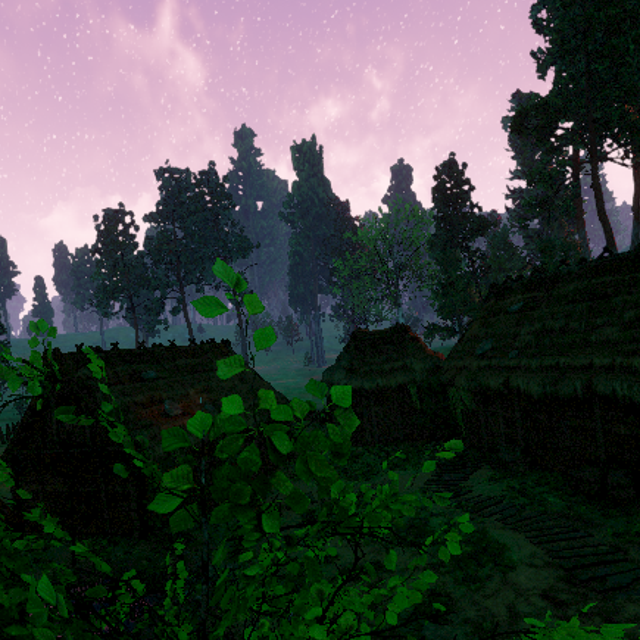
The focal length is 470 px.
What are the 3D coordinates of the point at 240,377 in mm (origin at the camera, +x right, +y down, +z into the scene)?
(-4814, 3604, 28428)

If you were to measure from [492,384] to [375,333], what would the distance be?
29.8 ft

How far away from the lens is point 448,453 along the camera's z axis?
165 cm

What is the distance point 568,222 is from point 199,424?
90371 mm

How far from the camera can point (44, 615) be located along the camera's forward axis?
179 centimetres

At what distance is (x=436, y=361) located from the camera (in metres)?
25.3

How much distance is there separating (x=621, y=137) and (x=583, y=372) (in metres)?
36.6

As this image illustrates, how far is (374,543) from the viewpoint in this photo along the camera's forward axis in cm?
1325

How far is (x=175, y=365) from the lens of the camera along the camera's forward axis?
82.1ft

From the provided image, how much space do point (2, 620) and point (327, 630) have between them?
5.88 ft

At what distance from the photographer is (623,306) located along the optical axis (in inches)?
631

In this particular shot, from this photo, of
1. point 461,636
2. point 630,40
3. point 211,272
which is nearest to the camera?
point 461,636

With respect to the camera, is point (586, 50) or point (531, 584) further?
point (586, 50)

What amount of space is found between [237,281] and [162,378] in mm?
23372

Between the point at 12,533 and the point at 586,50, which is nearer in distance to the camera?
the point at 12,533

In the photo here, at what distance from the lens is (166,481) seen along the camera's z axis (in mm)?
1984

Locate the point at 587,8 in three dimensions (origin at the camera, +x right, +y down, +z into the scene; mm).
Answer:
(22788, -26273, 41925)

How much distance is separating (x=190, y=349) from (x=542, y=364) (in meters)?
18.7

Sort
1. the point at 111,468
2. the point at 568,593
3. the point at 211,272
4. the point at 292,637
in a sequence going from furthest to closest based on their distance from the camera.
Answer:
the point at 211,272, the point at 111,468, the point at 568,593, the point at 292,637

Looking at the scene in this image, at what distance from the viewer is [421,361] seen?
2523cm

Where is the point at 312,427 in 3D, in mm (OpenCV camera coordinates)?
(-504, 7606, 32309)

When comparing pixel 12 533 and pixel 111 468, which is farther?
pixel 111 468

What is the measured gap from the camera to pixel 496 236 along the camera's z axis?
7001 cm
